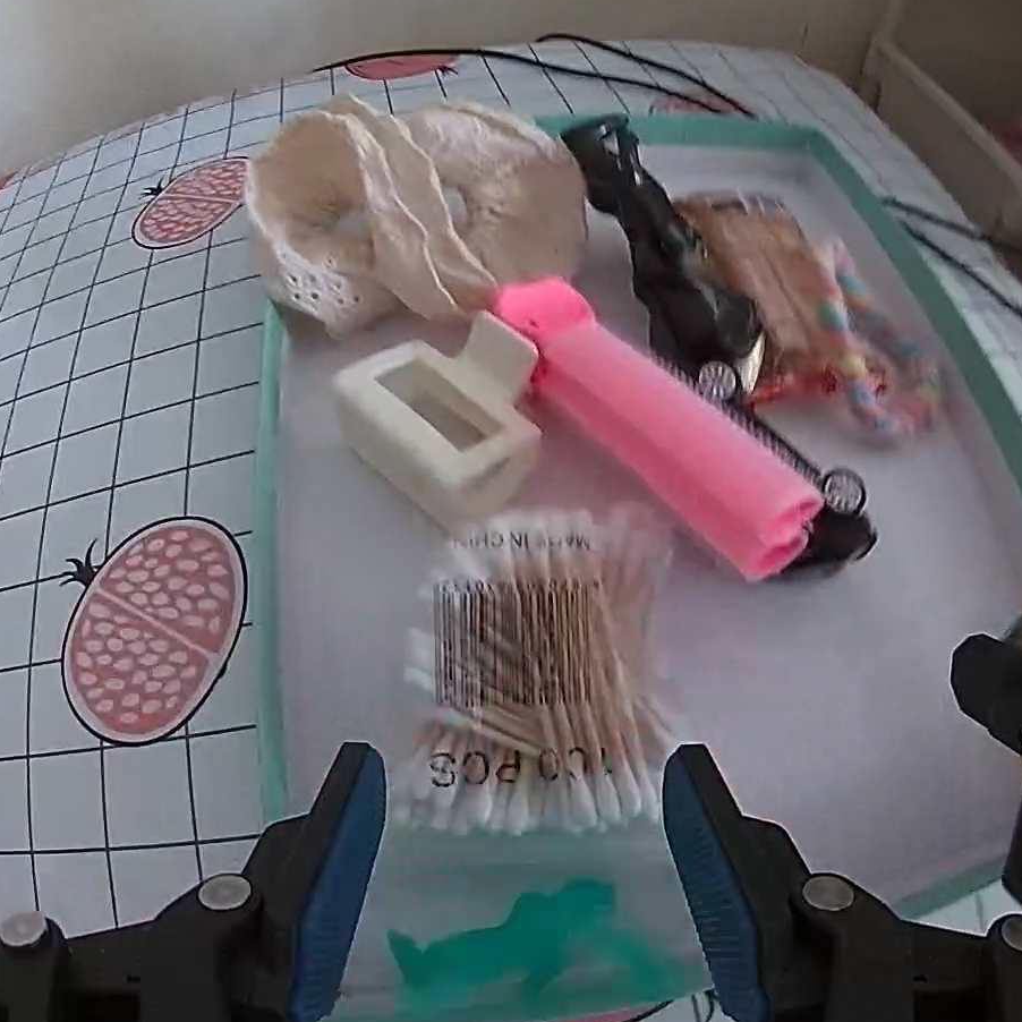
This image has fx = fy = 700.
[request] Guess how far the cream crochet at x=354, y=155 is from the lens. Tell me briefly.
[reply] About 17.1 centimeters.
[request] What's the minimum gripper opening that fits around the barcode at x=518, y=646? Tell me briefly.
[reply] About 3.6 centimeters, judging by the image.
